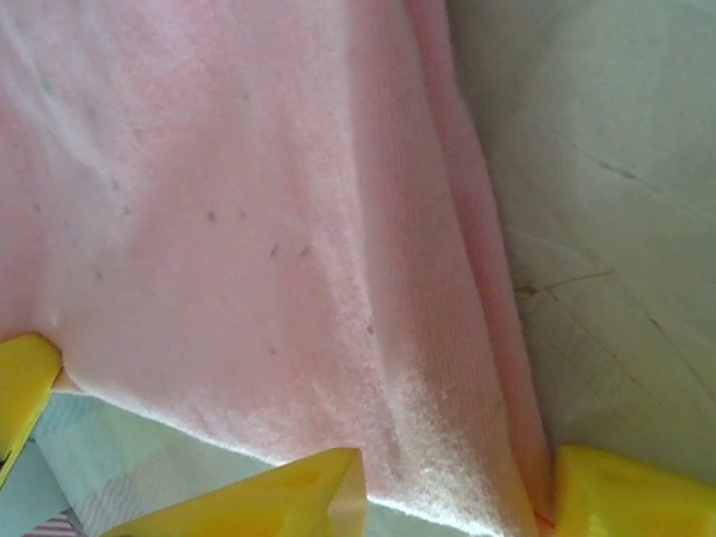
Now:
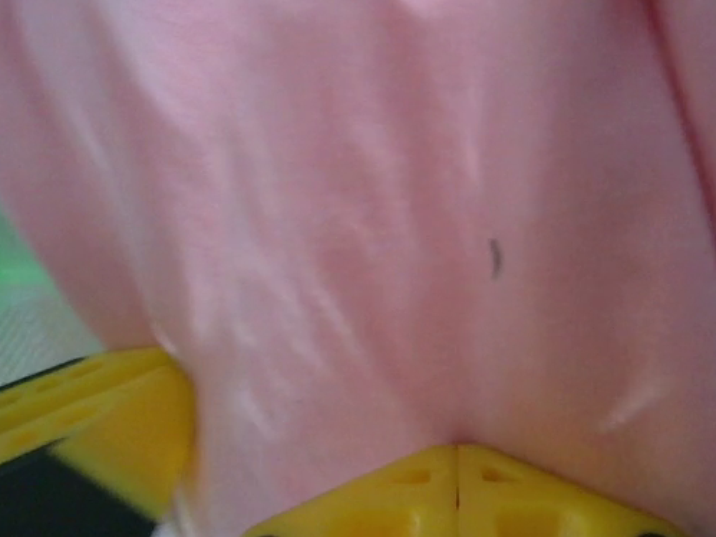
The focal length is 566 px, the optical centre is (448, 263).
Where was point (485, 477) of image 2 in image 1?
on the gripper
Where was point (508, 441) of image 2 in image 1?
moved
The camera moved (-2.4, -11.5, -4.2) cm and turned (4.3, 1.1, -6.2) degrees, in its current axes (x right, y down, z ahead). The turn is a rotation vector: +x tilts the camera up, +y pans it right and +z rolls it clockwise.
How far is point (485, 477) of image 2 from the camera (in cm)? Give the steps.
In image 1: it moves with the camera, so can't triangulate
Depth ≈ 7.9 cm
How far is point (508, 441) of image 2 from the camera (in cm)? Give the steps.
In image 1: it moved, so can't triangulate
Depth ≈ 8.8 cm
